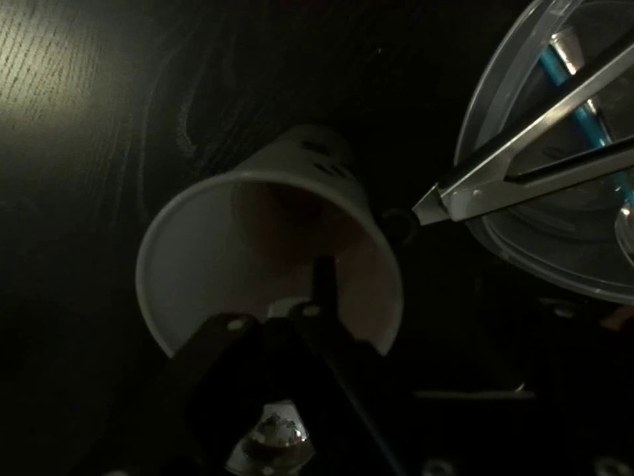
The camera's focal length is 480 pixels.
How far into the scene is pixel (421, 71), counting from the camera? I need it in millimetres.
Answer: 302mm
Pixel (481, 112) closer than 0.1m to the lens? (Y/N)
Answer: N
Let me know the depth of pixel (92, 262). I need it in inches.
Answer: 14.9in
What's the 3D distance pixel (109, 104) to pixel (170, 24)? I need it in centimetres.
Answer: 6.8cm
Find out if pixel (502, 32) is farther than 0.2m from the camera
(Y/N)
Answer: Y
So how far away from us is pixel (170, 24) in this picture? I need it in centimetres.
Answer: 30.2cm
